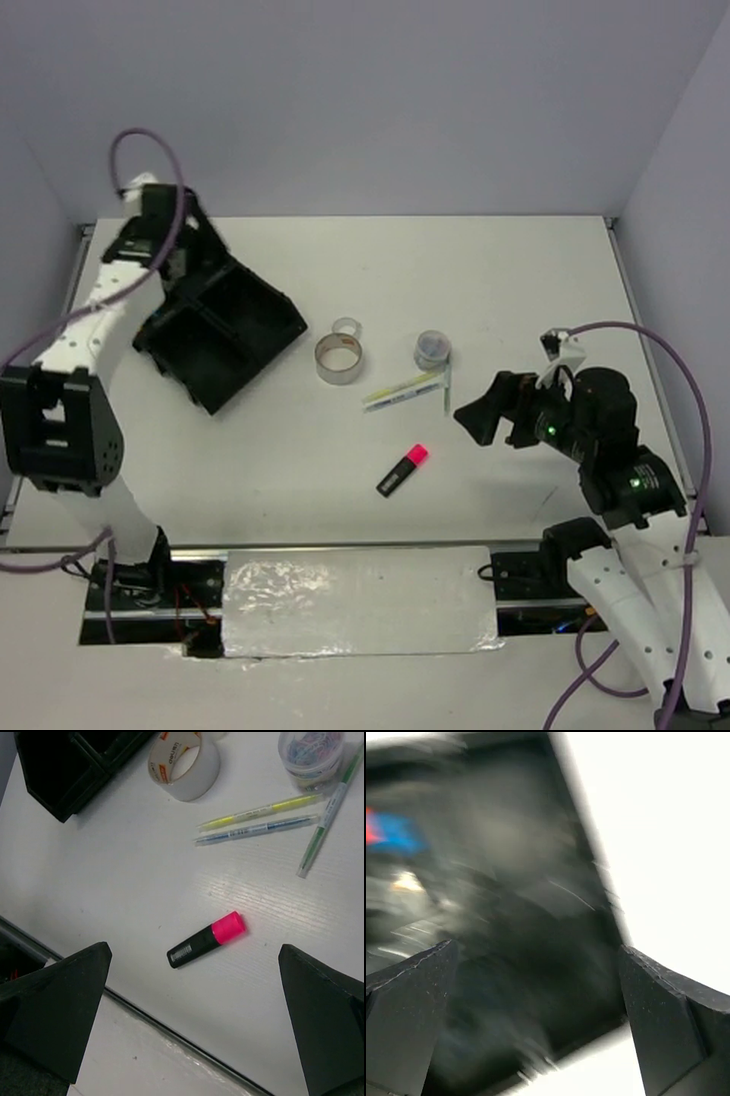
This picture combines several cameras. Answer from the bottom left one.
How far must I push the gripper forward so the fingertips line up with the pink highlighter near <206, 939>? 112 millimetres
